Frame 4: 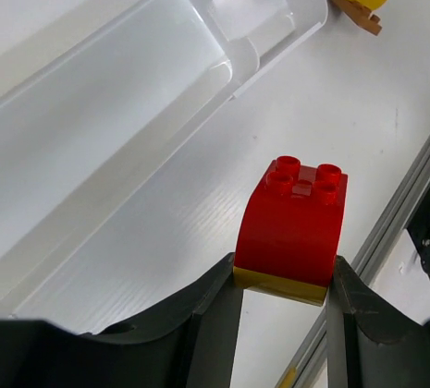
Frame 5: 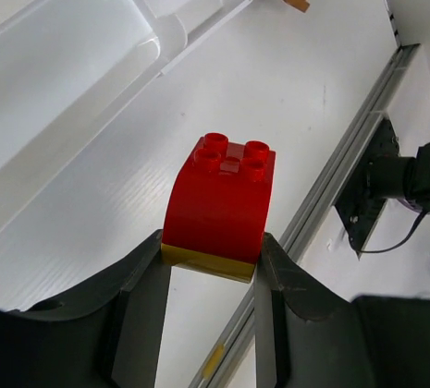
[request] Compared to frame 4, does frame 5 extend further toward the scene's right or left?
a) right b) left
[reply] a)
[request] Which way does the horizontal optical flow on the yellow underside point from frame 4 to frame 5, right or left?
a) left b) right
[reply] a)
